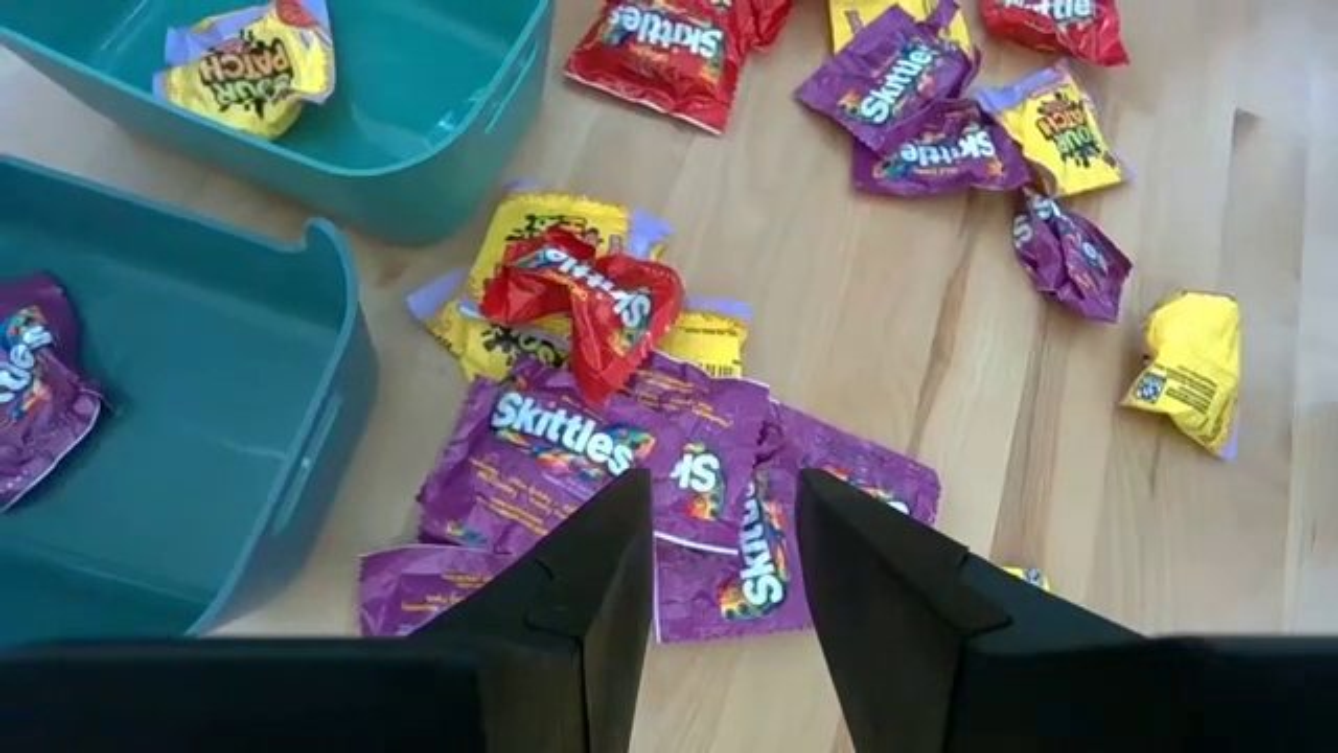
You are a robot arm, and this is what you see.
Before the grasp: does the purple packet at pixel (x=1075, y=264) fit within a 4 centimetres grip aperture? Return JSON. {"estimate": false}
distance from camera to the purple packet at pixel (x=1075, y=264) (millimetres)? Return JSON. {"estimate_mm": 322}
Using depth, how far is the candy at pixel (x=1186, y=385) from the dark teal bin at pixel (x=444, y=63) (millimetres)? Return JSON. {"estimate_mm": 373}
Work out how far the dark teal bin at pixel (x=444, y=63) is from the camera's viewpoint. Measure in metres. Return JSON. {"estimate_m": 0.319}
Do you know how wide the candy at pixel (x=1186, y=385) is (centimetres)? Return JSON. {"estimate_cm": 4.5}
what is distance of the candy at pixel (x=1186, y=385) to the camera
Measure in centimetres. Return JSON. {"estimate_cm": 30.3}
